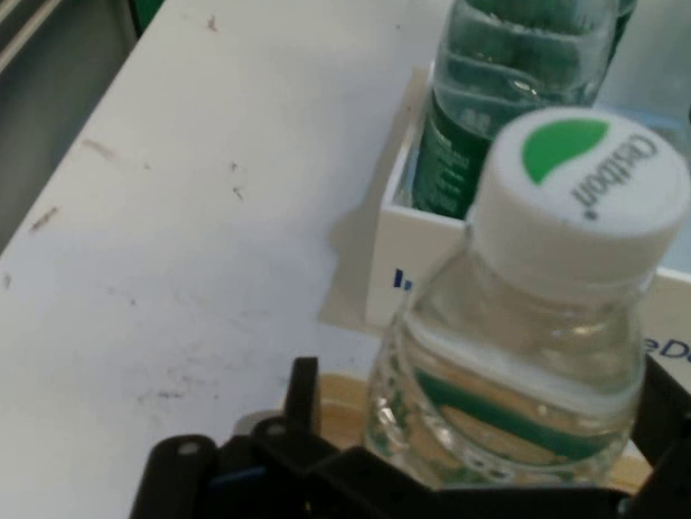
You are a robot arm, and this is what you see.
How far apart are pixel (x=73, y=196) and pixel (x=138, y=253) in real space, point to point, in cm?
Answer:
5.5 cm.
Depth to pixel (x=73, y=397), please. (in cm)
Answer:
29.2 cm.
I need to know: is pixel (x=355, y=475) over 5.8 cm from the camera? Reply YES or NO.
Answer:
YES.
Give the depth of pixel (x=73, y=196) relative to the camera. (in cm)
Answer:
36.0 cm.
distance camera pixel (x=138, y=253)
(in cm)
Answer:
33.9 cm.
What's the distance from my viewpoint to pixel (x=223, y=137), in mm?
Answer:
391 mm.
